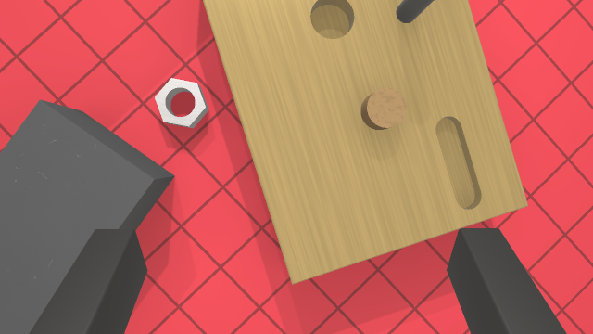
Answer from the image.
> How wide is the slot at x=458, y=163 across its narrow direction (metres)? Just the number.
0.01
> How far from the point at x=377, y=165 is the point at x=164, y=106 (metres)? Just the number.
0.09
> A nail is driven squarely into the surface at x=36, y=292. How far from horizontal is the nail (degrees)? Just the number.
90
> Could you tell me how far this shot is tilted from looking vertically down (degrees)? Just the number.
4
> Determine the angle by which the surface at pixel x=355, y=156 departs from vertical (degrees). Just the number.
90
